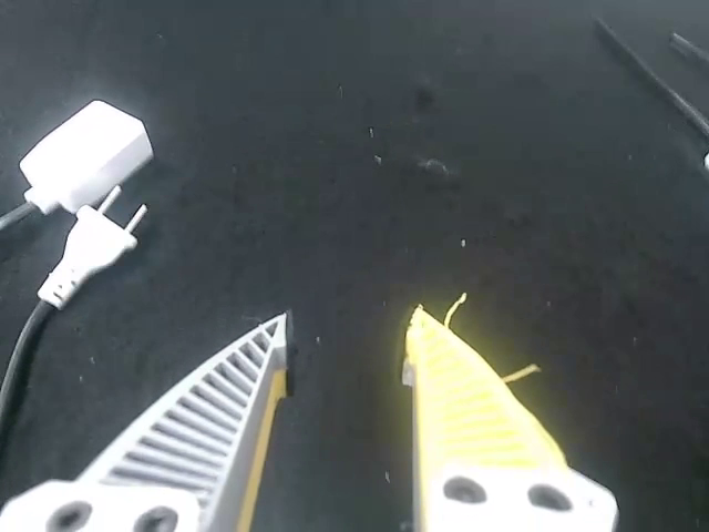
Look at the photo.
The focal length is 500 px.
Query: What is the distance between the camera and the socket block @ (88, 153) (inches)? A rough figure will do. Reply in plain English.
Result: The socket block @ (88, 153) sits about 9 in away.
Query: am i right that the loose plug @ (90, 249) is further from camera than the spot at pixel (503, 34)
Return a boolean.
Result: False
Query: If you measured straight from the loose plug @ (90, 249) to the socket block @ (88, 153) with a ruler, what would you get (inches)? A rough figure will do. Reply in plain English.
Result: Around 2 in.
